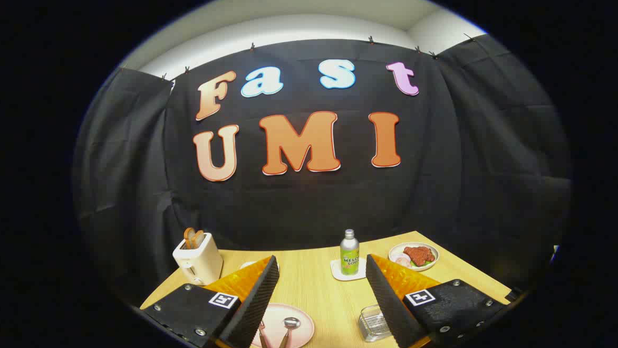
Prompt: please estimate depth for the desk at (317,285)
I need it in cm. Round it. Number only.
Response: 43

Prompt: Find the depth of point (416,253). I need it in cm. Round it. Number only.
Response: 46

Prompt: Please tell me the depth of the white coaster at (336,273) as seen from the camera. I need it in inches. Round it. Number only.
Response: 19

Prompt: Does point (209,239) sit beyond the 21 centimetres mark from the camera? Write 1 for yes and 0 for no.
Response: 1

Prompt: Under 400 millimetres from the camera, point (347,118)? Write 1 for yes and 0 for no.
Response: 0

